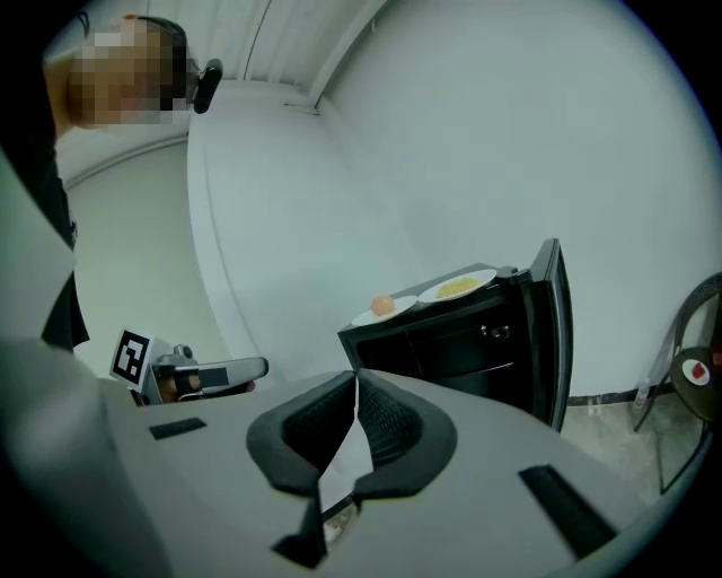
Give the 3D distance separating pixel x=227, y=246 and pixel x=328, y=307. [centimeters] 54.1 cm
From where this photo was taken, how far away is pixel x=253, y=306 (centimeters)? 63.5 cm
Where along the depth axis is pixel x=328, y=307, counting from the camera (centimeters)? 81.4 cm
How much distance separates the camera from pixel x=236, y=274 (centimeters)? 62.1 cm
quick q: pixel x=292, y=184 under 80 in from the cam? yep
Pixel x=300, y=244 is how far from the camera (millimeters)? 804 mm
